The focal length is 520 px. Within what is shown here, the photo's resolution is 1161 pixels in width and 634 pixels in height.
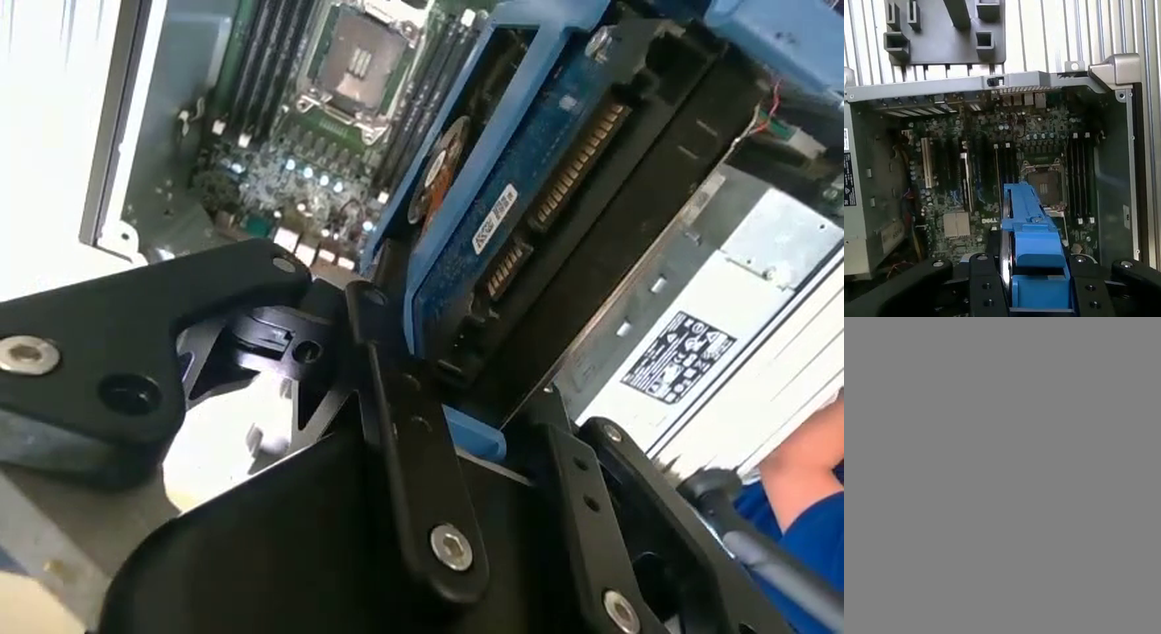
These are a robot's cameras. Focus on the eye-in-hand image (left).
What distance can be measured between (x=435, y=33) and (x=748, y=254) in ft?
0.860

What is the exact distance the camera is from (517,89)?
0.117m

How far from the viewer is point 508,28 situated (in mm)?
151

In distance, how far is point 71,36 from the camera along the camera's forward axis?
0.265 metres

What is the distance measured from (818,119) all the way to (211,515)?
40.9 cm

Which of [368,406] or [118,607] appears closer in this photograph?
[118,607]

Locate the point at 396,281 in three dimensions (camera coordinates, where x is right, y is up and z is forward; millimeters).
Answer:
(-6, 9, 140)

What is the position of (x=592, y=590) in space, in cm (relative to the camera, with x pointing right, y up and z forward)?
(2.3, -3.7, 7.0)

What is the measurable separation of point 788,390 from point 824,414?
326 millimetres

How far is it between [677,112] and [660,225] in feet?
0.060

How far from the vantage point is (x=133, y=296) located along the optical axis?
0.081m

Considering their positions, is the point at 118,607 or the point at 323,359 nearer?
the point at 118,607

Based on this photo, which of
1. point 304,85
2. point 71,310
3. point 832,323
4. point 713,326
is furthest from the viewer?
point 832,323

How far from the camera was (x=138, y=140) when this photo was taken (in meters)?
0.293

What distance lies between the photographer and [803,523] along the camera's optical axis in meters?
0.777

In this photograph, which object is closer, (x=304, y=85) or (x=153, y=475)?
(x=153, y=475)

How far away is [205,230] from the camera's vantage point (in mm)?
388

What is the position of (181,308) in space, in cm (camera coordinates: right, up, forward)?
(-3.8, 0.1, 8.4)

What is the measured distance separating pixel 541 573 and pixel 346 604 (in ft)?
0.107

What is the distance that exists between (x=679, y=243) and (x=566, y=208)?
29.3 centimetres

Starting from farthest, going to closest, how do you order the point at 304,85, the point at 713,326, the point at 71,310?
the point at 304,85
the point at 713,326
the point at 71,310

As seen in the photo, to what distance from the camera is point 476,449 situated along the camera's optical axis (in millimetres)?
109

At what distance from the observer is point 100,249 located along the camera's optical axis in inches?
12.20
